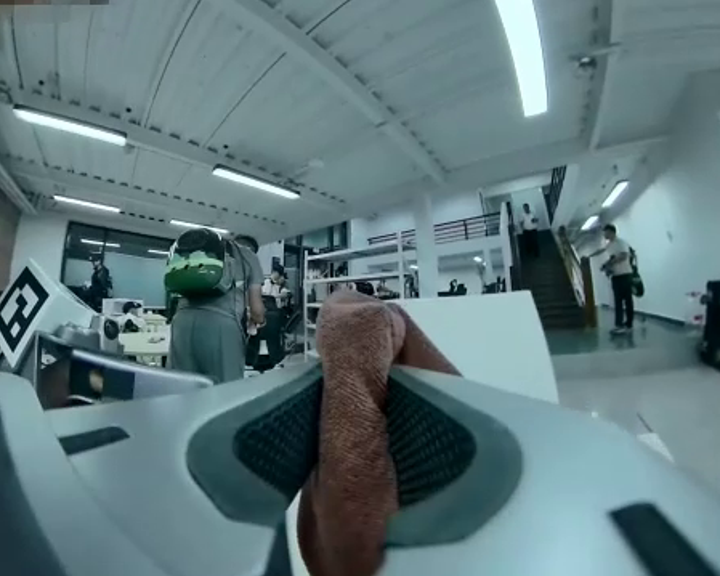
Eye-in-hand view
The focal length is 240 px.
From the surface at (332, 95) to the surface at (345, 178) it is 168 cm.
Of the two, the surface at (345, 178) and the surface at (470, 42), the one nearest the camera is the surface at (470, 42).
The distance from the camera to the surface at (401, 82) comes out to 162 cm.
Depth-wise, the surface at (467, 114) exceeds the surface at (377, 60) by 60 cm.
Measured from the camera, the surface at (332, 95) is 178 cm away.
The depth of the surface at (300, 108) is 192 cm.
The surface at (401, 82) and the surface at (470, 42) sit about 68 cm from each other.
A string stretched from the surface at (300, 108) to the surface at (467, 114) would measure 173 cm.
